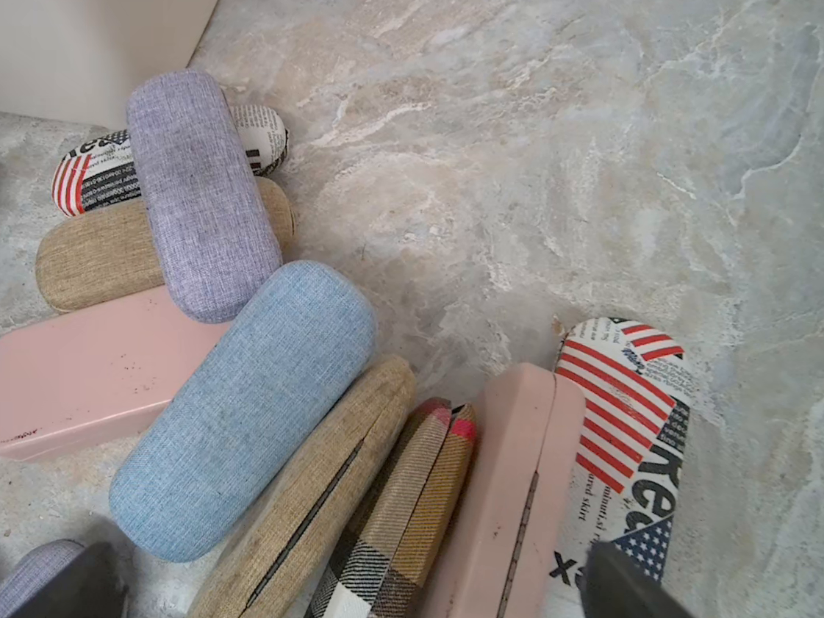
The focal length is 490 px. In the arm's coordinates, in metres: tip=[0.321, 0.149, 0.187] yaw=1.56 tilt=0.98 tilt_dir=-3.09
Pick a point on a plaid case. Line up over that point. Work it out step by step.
Plaid case: pixel (387, 547)
Going straight down, the gripper lands at: (375, 572)
Error right in the picture ≈ 0.005 m
Error up in the picture ≈ 0.009 m
Picture right, in the arm's axes = (cos(yaw), sin(yaw)) = (cos(1.56), sin(1.56)) = (0.011, 1.000)
Picture up, in the arm's axes = (-sin(yaw), cos(yaw)) = (-1.000, 0.011)
Move = error right × picture right + error up × picture up = 0.005 × (0.011, 1.000) + 0.009 × (-1.000, 0.011) = (-0.009, 0.005) m
New position = tip + move = (0.321, 0.149) + (-0.009, 0.005) = (0.312, 0.154) m
Distance to move = √((-0.009)² + 0.005²) = 0.010 m
Already lined up (within 0.02 m)? 0.010 < 0.02, so yes
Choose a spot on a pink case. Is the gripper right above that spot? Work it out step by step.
Pink case: pixel (83, 375)
Going straight down, the gripper lands at: (375, 572)
Error right in the picture ≈ -0.161 m
Error up in the picture ≈ 0.089 m
Picture right, in the arm's axes = (cos(yaw), sin(yaw)) = (cos(1.56), sin(1.56)) = (0.011, 1.000)
Picture up, in the arm's axes = (-sin(yaw), cos(yaw)) = (-1.000, 0.011)
Move = error right × picture right + error up × picture up = -0.161 × (0.011, 1.000) + 0.089 × (-1.000, 0.011) = (-0.091, -0.160) m
New position = tip + move = (0.321, 0.149) + (-0.091, -0.160) = (0.230, -0.011) m
Distance to move = √((-0.091)² + (-0.160)²) = 0.184 m
Lined up (within 0.02 m)? 0.184 ≥ 0.02, so no
